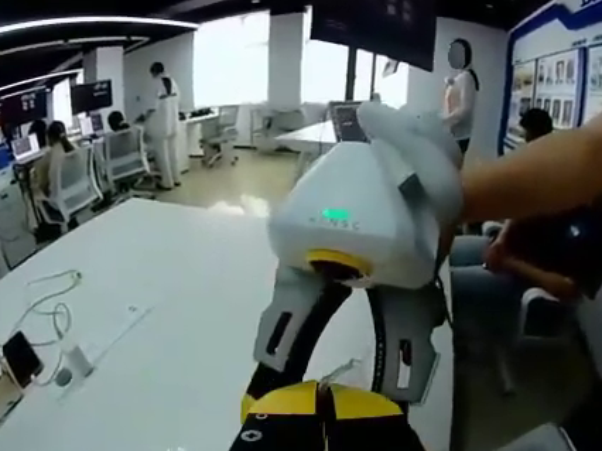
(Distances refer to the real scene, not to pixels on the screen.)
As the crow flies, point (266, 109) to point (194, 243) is 4.581m.
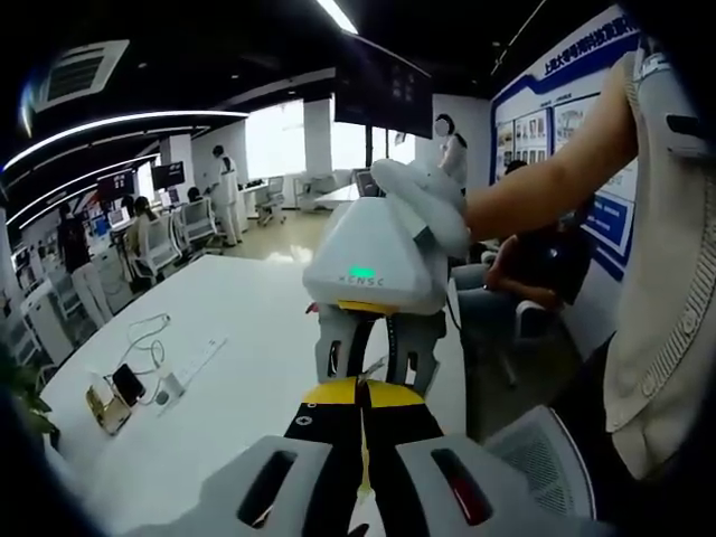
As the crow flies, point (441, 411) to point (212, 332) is 0.594m.
